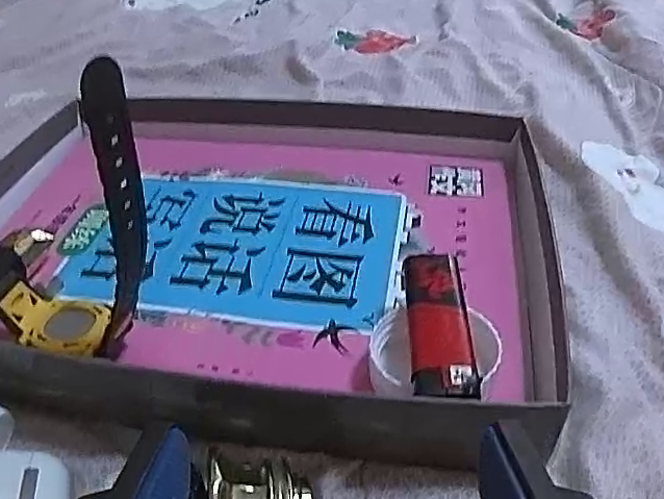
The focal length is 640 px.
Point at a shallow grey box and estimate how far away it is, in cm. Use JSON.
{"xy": [240, 405], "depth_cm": 21.7}
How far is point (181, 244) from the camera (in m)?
0.321
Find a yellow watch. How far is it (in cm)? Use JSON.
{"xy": [58, 322], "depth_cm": 25.3}
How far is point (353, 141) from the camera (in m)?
0.396
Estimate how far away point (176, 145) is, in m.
0.408
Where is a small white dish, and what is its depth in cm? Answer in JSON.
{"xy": [391, 348], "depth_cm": 24.5}
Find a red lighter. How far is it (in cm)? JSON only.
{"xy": [438, 327], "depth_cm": 23.0}
